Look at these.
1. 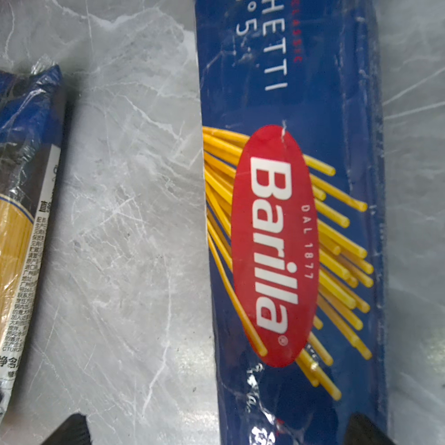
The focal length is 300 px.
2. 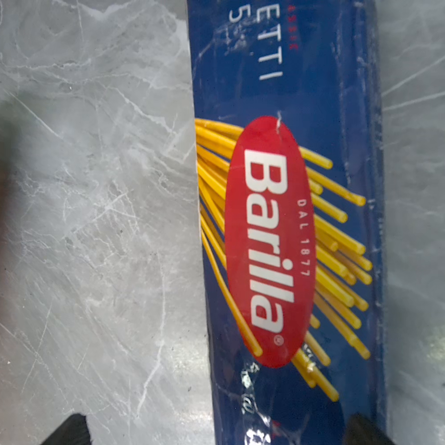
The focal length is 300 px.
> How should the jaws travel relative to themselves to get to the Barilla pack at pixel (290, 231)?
Right 2.6 cm, up 4.8 cm, forward 3.6 cm
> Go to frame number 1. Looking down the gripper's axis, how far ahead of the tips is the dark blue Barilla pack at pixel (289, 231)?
4.1 cm
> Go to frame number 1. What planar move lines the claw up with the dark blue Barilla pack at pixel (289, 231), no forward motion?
Right 2.7 cm, up 4.6 cm
